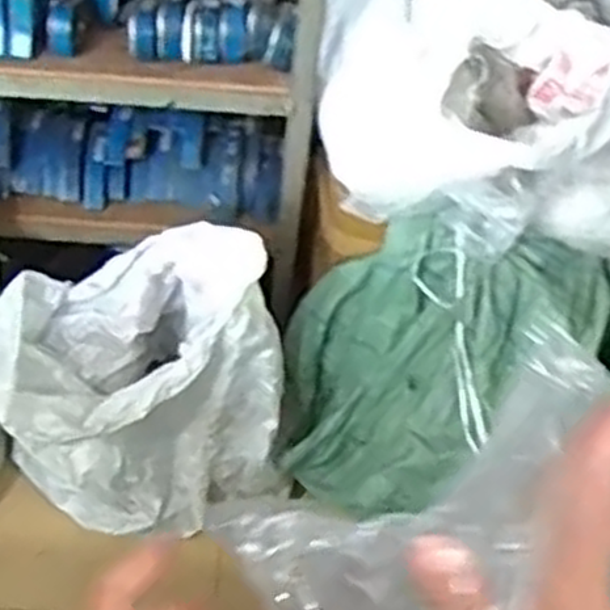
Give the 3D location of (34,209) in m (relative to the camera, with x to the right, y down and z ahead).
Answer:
(-0.470, -0.165, 1.691)

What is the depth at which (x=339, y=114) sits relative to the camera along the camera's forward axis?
4.985ft

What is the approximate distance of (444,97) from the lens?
54.06 inches

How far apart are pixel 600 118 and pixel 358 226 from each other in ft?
1.22

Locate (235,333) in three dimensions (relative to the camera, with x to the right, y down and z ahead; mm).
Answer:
(-101, 43, 1398)

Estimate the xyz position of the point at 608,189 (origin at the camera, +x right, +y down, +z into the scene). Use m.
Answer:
(0.408, -0.152, 1.393)

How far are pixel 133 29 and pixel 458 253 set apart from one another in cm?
58.1

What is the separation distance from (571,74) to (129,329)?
0.77m

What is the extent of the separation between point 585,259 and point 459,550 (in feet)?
3.96

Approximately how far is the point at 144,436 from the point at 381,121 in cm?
63.2

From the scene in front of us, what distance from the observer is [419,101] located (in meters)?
1.41

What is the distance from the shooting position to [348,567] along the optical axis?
46.4 cm

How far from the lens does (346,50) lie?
1.48 metres

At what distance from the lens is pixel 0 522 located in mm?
1673

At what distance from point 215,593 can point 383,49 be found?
0.91 meters

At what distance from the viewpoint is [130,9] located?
60.13 inches

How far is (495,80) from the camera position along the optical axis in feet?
4.92

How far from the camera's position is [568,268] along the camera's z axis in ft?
4.71
